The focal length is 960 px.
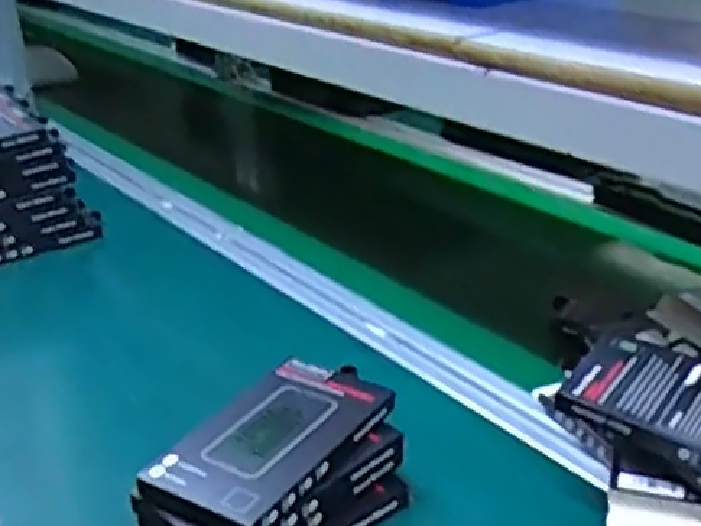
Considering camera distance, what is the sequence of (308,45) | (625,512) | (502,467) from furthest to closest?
(308,45)
(502,467)
(625,512)

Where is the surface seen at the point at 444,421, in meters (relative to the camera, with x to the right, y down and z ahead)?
(0.064, 0.108, 0.661)

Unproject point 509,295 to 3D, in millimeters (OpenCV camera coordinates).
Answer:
(256, 52, 1543)

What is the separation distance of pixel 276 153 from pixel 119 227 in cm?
55.8

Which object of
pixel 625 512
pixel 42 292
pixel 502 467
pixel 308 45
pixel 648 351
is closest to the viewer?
pixel 625 512

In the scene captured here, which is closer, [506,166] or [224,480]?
[224,480]

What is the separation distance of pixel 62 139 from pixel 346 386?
0.476 metres

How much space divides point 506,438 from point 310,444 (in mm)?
179

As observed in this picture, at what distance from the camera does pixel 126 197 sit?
36.97 inches

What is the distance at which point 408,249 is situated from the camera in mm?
1568

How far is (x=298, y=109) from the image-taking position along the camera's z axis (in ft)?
4.677

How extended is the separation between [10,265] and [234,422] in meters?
0.436

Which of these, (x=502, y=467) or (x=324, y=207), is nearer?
(x=502, y=467)

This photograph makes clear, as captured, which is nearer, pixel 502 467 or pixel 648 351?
pixel 648 351

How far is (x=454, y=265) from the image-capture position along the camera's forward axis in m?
1.560

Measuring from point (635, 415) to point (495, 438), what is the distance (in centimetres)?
14.8

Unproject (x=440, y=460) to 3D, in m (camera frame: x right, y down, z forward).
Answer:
(0.056, 0.123, 0.602)

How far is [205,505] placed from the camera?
491 mm

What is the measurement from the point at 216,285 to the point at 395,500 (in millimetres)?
569

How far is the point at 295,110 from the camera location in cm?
143.5

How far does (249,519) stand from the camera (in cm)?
47.2

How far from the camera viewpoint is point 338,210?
1537mm

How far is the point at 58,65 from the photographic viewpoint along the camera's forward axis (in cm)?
140.2
